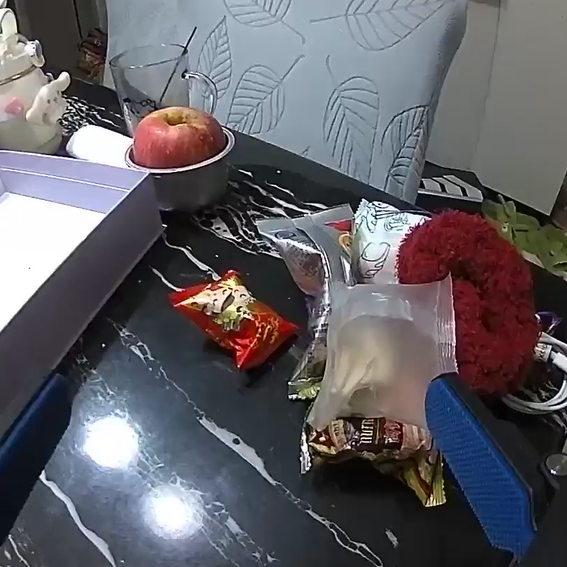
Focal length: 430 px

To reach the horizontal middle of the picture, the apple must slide right.
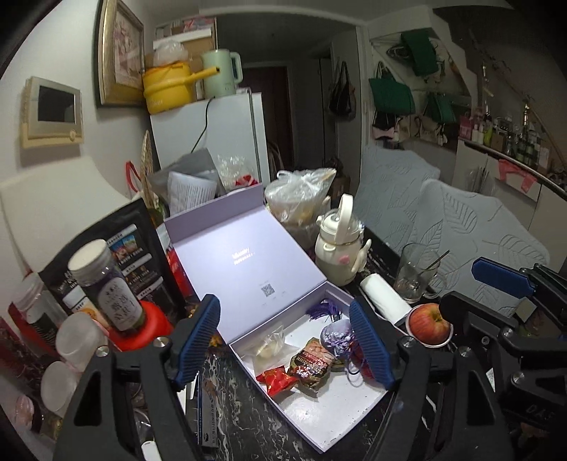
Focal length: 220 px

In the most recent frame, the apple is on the right.
